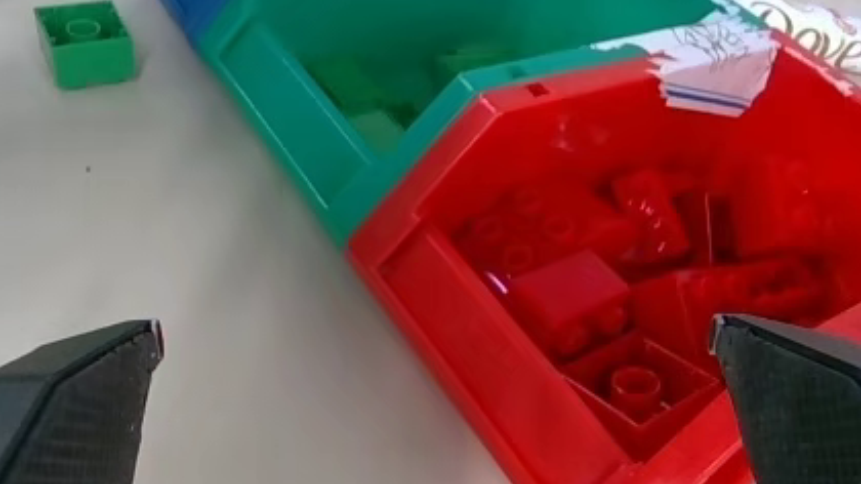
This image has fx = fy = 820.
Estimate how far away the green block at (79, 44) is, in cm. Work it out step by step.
Physical size ≈ 3.2 cm
Edge pixels: (43, 50), (130, 37)
Size in the image = √((130 - 43)² + (50 - 37)²) = 88 px
Distance from the camera = focal length × physical size / size in the image = 820 × 3.2 / 88 = 29.8 cm
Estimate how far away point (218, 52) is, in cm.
30.1
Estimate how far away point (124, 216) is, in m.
0.277
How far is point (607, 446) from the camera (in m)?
0.197
